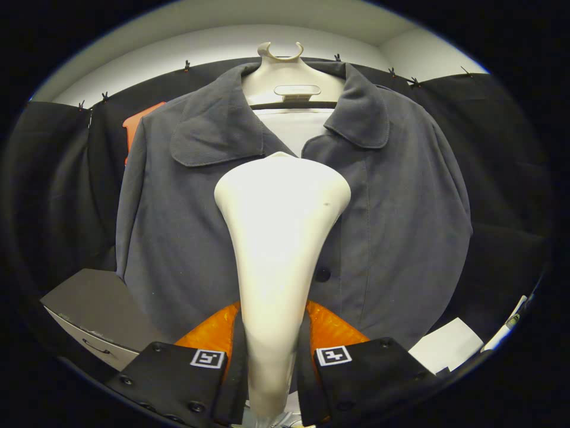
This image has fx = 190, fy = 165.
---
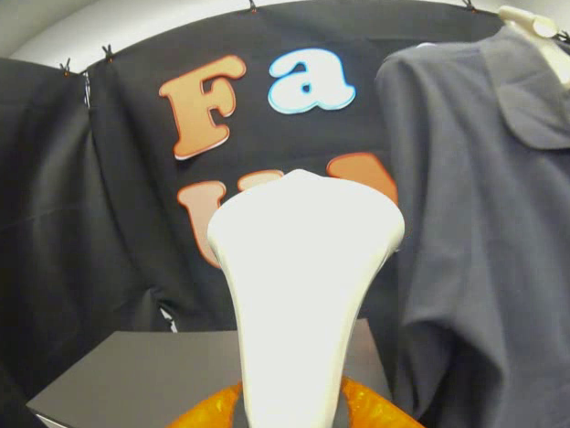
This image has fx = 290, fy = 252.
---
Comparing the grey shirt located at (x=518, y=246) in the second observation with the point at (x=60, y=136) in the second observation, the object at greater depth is the point at (x=60, y=136) in the second observation.
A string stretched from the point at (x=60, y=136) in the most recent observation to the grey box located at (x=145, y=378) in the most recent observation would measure 84.2 centimeters.
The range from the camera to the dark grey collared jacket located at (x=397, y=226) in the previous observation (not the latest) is 17.5 centimeters.
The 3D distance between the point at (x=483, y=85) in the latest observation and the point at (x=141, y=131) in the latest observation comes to 95.7 centimeters.
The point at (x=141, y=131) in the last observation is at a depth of 86.3 centimeters.
